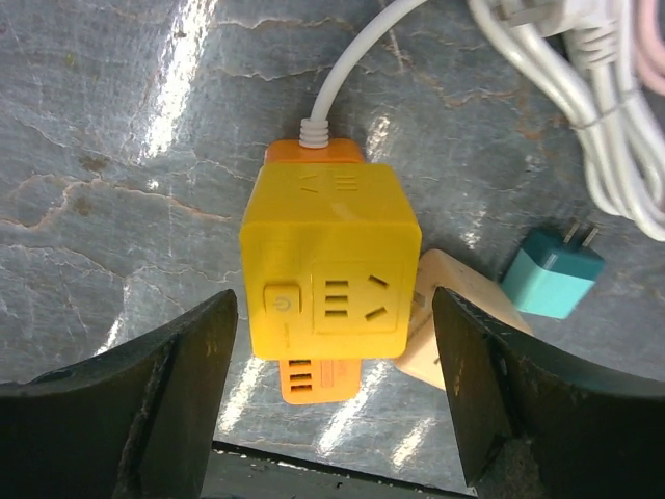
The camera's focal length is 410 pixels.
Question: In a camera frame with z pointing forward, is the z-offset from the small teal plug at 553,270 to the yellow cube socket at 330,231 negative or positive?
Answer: negative

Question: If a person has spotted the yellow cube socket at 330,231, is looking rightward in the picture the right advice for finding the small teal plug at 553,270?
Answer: yes

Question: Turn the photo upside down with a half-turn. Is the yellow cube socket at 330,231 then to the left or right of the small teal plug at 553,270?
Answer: right

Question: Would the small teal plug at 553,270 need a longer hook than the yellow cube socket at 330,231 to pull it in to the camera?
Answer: yes

